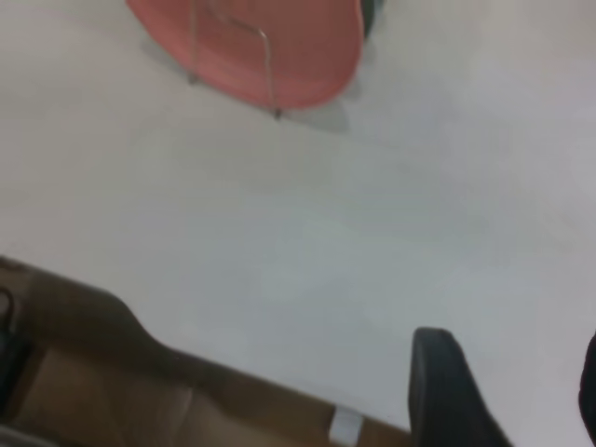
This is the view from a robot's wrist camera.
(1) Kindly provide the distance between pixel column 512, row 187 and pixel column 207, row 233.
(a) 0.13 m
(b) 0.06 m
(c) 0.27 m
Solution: c
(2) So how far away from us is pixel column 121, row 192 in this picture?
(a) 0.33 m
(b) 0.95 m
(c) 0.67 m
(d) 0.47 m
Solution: d
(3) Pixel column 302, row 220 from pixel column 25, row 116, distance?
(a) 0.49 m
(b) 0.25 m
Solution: b
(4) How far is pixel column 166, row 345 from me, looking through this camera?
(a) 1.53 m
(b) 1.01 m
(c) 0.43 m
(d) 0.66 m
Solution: c
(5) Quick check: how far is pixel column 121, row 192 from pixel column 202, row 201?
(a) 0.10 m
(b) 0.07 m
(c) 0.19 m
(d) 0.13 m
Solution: b
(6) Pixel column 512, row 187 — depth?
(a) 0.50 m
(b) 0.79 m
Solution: a
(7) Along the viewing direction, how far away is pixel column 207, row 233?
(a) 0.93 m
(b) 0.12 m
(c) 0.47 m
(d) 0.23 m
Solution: c
